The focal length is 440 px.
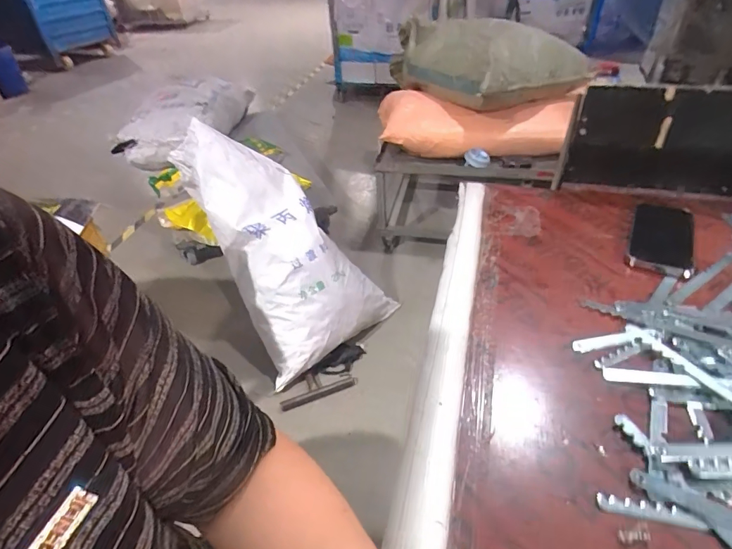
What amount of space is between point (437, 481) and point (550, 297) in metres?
0.26

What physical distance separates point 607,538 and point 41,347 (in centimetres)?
37.7

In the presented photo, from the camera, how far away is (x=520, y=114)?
57.36 inches

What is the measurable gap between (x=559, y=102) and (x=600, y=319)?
1.17 metres

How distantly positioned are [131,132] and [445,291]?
2002mm

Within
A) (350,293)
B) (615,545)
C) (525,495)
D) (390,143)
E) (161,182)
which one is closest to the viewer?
(615,545)

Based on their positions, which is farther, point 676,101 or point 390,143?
point 390,143

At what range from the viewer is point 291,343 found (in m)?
1.25

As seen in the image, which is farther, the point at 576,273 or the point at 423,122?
the point at 423,122

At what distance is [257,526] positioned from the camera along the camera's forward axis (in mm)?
278

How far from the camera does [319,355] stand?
124.0 centimetres

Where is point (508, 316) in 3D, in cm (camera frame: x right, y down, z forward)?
(16.0, 4.7, 49.0)

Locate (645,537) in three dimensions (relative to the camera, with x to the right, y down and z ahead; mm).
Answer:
(203, 191, 318)

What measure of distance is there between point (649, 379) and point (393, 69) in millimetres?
2216

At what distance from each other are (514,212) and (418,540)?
0.47 m

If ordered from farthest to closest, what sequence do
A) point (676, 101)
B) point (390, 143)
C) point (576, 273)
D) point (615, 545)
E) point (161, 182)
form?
point (161, 182) → point (390, 143) → point (676, 101) → point (576, 273) → point (615, 545)

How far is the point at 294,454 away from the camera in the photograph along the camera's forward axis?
0.33 meters

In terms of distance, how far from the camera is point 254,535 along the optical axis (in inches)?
10.96

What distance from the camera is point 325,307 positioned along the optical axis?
1.26 meters

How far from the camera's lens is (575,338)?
461 mm

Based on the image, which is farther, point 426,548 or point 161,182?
point 161,182

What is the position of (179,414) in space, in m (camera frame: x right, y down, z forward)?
(-0.102, 0.076, 0.238)

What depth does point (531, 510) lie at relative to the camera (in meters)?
0.34
